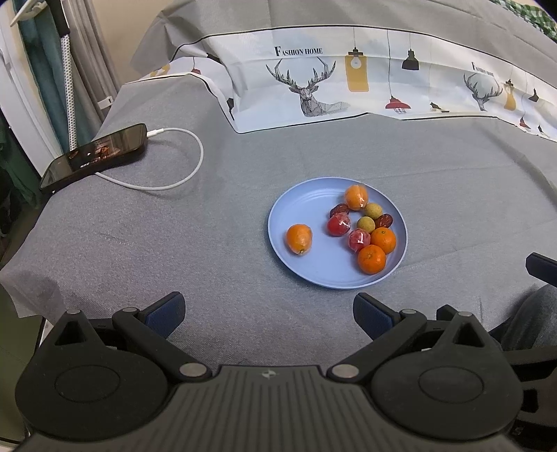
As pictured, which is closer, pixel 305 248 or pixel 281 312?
pixel 281 312

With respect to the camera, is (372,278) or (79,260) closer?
(79,260)

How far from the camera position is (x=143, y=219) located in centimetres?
24.1

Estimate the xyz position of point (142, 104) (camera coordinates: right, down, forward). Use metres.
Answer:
(-0.217, -0.215, 0.360)

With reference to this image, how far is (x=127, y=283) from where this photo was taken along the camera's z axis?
0.659 ft

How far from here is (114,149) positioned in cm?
25.7

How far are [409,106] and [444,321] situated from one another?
0.696m

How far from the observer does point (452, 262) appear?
0.306 metres

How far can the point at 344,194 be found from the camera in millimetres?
375

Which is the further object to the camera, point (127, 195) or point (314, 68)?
point (314, 68)

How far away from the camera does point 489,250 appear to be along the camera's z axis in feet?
1.001

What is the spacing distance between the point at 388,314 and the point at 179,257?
0.209 m

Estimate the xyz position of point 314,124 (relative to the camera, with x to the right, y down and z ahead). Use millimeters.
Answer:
(99, -244, 549)

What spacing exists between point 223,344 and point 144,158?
230mm

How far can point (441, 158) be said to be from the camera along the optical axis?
448mm

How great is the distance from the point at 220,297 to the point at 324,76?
612mm

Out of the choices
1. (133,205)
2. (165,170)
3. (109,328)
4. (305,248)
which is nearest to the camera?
(109,328)

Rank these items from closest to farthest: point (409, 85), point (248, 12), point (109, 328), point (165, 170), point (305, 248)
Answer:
point (109, 328), point (165, 170), point (305, 248), point (248, 12), point (409, 85)

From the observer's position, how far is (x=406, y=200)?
1.277 ft

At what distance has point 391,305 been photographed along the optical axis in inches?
11.25

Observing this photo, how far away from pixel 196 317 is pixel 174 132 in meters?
0.243

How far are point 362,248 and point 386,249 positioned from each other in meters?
0.036

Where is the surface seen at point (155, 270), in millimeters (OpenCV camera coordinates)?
(-108, 36, 224)
